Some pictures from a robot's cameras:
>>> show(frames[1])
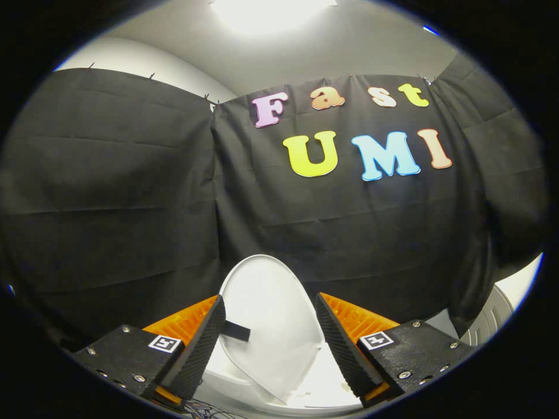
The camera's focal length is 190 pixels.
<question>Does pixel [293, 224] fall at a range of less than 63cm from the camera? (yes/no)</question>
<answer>no</answer>
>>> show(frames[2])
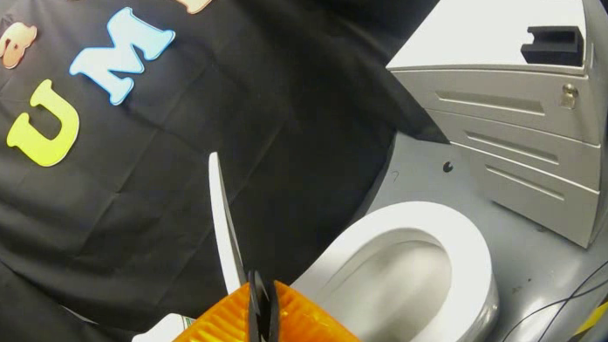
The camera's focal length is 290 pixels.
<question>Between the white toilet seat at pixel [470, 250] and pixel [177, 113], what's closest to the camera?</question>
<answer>the white toilet seat at pixel [470, 250]</answer>
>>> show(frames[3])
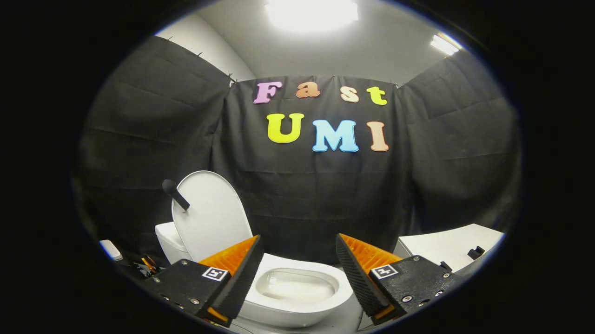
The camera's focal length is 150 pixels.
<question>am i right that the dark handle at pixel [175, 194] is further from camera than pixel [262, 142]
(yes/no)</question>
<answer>no</answer>
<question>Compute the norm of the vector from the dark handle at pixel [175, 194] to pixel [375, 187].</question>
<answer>about 122.7cm</answer>
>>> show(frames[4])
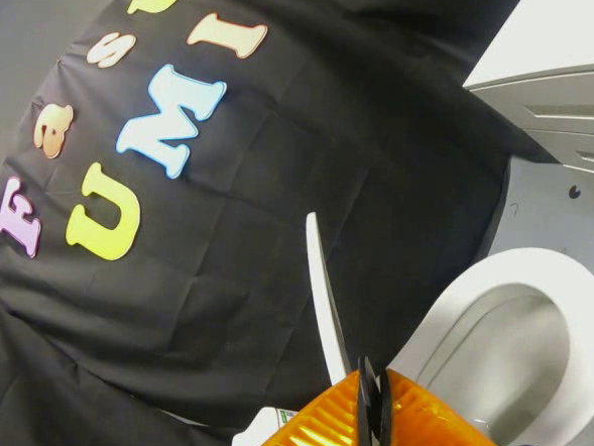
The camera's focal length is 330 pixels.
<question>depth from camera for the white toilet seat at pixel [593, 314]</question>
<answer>about 21.0cm</answer>
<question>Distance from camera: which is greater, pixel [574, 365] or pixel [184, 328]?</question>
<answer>pixel [184, 328]</answer>
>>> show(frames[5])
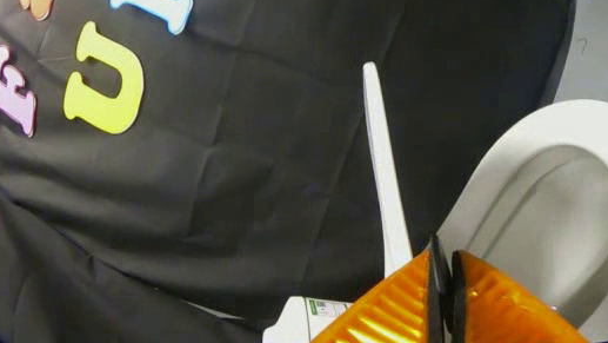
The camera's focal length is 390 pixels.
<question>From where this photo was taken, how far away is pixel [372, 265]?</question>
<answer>about 113.6cm</answer>
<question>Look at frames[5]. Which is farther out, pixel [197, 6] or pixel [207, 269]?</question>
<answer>pixel [207, 269]</answer>
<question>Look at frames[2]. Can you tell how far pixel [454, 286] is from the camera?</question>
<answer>about 30.8cm</answer>
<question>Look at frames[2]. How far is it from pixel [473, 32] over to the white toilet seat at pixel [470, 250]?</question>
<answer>about 38.6cm</answer>
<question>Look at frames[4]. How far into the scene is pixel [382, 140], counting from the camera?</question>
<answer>about 104.3cm</answer>
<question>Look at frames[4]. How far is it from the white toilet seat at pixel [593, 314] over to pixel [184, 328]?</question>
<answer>about 106.8cm</answer>
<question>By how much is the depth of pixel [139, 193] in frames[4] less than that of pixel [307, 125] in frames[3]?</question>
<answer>17.3cm</answer>
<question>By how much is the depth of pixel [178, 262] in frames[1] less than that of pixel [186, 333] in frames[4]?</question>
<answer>16.9cm</answer>
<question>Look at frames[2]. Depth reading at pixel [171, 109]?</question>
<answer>about 90.8cm</answer>
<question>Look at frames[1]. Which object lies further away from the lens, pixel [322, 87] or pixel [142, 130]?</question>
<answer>pixel [322, 87]</answer>
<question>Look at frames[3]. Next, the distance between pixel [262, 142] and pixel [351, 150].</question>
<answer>about 71.2cm</answer>
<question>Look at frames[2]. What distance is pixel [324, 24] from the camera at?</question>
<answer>about 105.8cm</answer>
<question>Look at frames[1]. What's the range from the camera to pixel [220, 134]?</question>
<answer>about 116.8cm</answer>
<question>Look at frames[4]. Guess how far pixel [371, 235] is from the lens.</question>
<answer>about 103.2cm</answer>
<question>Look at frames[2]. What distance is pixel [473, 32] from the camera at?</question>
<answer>about 35.8cm</answer>
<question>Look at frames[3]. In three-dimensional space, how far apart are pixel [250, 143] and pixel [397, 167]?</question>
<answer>about 124.7cm</answer>
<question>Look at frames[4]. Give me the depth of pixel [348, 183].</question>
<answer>about 103.3cm</answer>
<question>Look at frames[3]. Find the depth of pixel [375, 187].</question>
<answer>about 110.8cm</answer>
